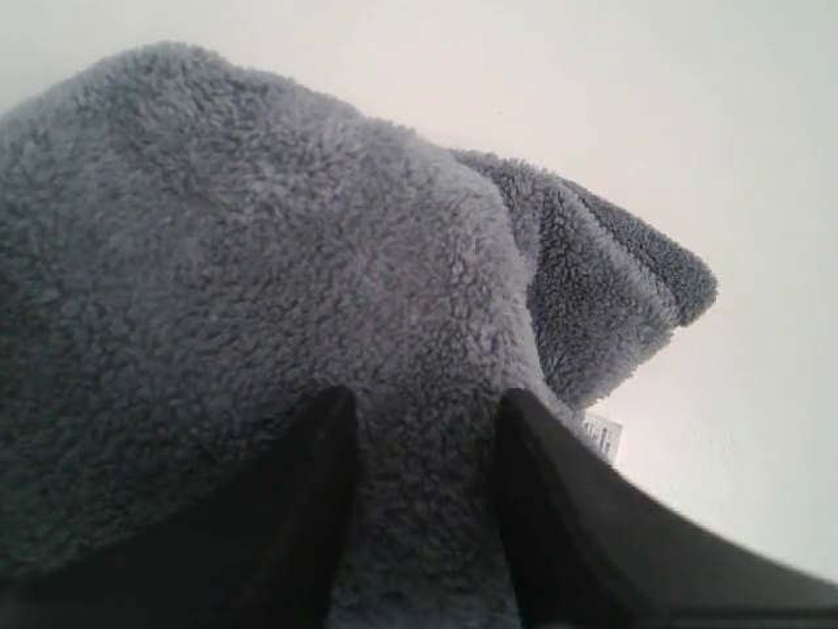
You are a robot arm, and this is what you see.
Q: The gripper tips — how far from the small white label, in centimetres? Reply in plain English.
A: Distance is 3.7 cm.
